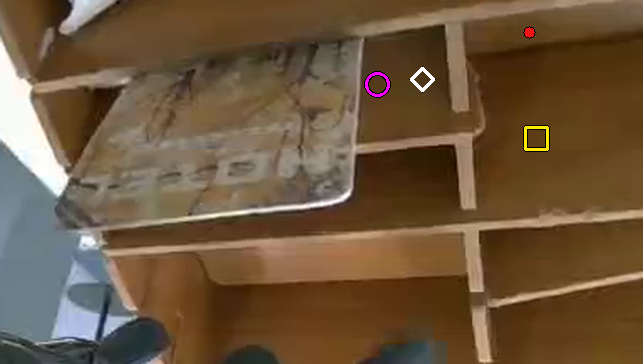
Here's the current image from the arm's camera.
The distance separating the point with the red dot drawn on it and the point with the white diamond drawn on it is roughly 4.1 cm.
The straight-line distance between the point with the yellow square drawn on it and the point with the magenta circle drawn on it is 4.1 cm.
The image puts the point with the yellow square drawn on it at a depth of 18.2 cm.
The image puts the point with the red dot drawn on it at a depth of 19.5 cm.
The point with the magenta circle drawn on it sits 17.4 cm from the camera.
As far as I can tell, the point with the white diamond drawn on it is 17.1 cm from the camera.
